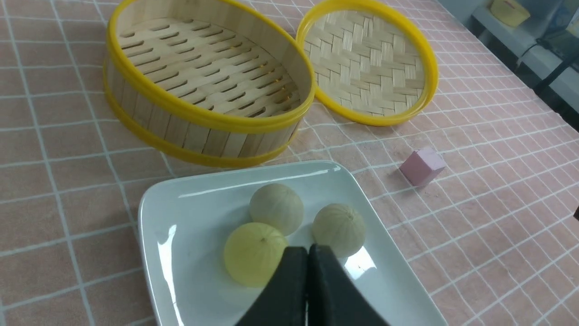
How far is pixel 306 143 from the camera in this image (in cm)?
49.8

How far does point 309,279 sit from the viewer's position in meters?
0.10

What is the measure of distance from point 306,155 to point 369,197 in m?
0.09

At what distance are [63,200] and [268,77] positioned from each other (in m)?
0.26

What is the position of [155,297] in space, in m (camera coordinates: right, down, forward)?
(-0.096, 0.091, 0.289)

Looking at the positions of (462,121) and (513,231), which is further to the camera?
(462,121)

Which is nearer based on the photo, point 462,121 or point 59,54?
point 59,54

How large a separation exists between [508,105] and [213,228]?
2.478 ft

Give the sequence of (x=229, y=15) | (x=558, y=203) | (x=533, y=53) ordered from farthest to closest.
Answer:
(x=533, y=53) → (x=558, y=203) → (x=229, y=15)

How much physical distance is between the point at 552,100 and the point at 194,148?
1.09 meters

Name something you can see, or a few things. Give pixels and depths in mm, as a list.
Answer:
- steamer basket [135, 97]: 358 mm
- plate [181, 213]: 350 mm
- pink tablecloth [54, 189]: 321 mm

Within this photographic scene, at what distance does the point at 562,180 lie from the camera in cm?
72.9

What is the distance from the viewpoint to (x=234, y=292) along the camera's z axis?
326 millimetres

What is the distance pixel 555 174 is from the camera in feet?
2.42

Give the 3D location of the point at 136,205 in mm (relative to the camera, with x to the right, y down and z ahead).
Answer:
(-130, 31, 343)

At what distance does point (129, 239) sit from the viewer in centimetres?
32.0

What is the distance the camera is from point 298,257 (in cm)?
10.5

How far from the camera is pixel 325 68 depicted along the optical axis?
0.61 metres
